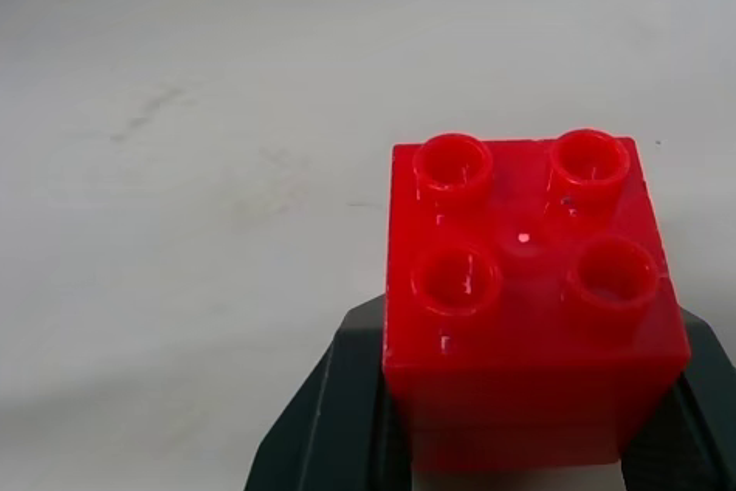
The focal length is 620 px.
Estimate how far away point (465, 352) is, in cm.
6.4
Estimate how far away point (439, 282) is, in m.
0.066
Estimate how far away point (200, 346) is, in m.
0.110
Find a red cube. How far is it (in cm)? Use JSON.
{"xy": [538, 343], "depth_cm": 6.4}
